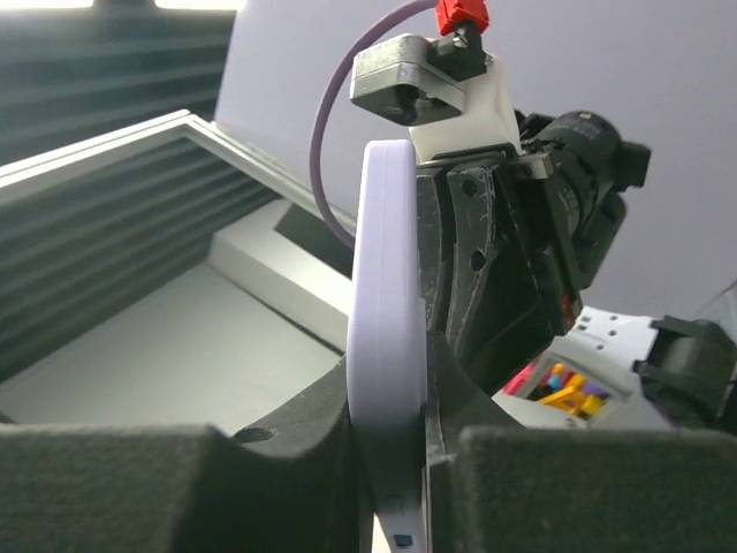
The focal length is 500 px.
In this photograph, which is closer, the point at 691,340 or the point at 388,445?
the point at 388,445

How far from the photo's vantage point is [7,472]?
35 mm

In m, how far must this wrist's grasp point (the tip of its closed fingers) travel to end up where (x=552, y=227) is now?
0.116

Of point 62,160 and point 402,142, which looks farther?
point 62,160

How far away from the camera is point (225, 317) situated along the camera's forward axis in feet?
11.518

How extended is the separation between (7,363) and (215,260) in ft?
4.431

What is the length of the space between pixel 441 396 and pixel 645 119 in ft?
2.164

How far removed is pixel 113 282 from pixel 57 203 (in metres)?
0.716

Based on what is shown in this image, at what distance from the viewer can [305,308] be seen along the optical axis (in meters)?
3.530

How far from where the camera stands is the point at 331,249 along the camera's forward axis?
104.0 centimetres

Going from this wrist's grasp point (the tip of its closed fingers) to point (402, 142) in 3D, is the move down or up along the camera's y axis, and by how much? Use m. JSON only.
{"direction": "up", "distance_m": 0.050}

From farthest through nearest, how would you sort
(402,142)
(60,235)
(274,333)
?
(274,333), (60,235), (402,142)

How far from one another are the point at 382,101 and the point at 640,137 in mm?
539

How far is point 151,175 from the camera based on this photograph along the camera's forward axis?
2988mm

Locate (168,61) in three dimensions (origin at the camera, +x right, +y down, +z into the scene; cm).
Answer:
(-94.6, -102.7, 248.8)

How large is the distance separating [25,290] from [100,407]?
732 millimetres

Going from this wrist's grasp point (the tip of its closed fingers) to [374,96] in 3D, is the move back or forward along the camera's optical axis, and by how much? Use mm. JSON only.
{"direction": "forward", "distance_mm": 70}

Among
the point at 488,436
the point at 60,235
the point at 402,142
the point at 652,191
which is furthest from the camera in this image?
the point at 60,235

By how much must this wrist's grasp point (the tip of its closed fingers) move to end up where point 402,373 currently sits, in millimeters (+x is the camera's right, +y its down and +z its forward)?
(-6, -2, -65)

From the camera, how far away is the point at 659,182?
63.2 centimetres

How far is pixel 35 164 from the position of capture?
2.428 feet

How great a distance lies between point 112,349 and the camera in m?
3.164

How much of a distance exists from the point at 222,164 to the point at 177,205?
1.374 ft

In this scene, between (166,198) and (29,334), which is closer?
(29,334)

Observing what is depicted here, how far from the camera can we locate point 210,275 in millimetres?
3739

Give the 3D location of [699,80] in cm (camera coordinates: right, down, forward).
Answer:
(39.9, -23.7, 55.6)

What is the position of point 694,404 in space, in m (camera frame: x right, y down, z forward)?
(0.286, 0.113, 0.406)
